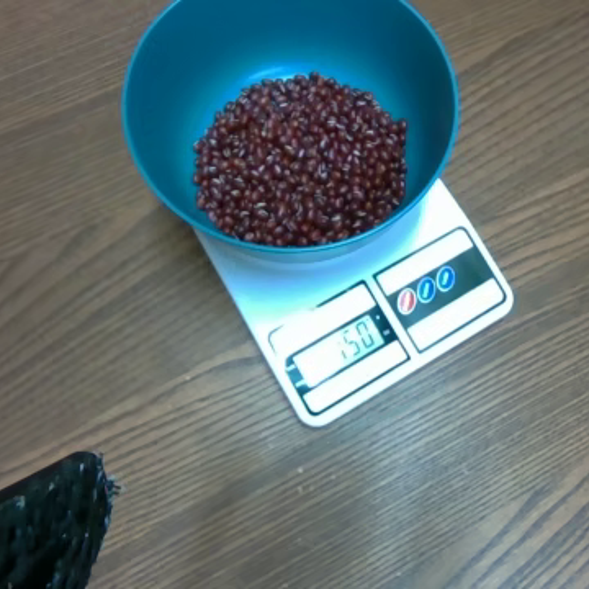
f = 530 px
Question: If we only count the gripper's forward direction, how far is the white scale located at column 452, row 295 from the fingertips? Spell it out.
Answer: twenty-three centimetres

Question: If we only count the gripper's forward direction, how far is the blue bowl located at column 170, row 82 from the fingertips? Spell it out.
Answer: twenty-four centimetres

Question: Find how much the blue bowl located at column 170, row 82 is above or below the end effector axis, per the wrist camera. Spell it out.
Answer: up by five centimetres

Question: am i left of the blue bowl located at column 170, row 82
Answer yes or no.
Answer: no

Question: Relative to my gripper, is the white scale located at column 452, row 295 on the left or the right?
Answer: right

